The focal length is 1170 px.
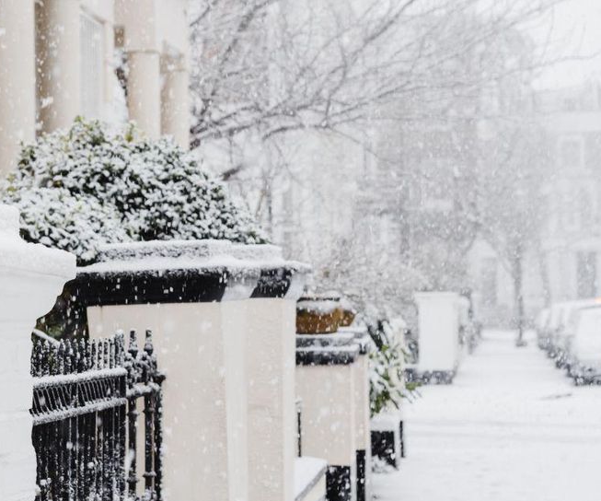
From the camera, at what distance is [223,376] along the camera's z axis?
182 inches

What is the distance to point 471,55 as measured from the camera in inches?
503

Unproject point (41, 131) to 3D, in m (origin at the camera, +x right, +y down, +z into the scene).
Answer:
(-2.36, -1.09, 10.89)

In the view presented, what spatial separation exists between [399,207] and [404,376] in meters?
15.9

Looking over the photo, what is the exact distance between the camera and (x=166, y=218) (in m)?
6.15

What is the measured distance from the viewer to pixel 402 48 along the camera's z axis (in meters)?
12.2

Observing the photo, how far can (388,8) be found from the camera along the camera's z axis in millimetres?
11664

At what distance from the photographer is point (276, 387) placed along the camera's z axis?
18.7 feet

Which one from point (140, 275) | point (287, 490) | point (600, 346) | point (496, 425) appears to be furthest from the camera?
point (600, 346)

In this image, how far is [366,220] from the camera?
23.9 m

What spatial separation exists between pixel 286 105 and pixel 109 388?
28.2 feet

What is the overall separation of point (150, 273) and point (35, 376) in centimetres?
126

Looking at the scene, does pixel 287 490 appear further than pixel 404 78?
No

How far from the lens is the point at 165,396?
4703 mm

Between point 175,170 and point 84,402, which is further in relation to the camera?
point 175,170

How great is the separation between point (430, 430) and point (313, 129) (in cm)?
405

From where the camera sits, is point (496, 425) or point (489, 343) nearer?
point (496, 425)

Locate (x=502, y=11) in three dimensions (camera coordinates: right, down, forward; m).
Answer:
(2.05, -2.41, 11.84)

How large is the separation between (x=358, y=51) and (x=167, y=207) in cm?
607

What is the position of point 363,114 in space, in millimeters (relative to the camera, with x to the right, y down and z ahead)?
(681, -1474, 12768)

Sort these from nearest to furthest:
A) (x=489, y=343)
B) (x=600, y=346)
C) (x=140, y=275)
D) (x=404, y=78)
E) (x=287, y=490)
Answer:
(x=140, y=275)
(x=287, y=490)
(x=404, y=78)
(x=600, y=346)
(x=489, y=343)

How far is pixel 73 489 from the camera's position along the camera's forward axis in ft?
12.4

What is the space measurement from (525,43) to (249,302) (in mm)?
7584
